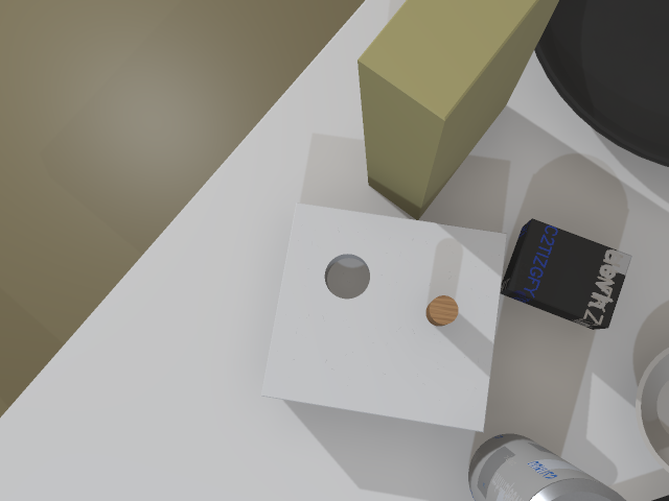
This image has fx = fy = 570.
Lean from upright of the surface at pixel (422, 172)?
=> 0°
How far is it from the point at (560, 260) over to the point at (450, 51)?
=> 178 mm
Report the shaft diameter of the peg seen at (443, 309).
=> 16 mm
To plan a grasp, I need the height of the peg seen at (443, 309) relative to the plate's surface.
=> 26 mm
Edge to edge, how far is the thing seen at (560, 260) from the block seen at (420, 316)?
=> 6 mm
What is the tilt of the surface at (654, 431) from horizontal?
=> 44°
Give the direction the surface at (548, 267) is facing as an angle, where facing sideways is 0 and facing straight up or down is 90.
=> 90°
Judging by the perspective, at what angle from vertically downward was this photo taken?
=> 11°
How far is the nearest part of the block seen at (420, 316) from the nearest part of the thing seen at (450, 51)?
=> 9 mm
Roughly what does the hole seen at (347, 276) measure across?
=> 27 mm
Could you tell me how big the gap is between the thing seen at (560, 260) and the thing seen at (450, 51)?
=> 58 mm
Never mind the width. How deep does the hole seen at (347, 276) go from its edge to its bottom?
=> 16 mm
